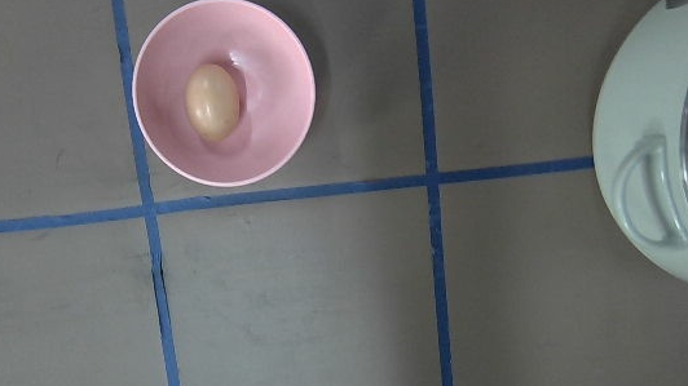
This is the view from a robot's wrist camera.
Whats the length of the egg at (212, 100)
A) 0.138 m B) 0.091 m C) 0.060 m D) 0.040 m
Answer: C
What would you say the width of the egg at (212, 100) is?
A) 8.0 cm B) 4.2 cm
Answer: B
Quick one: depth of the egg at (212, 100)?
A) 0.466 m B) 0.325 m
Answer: A
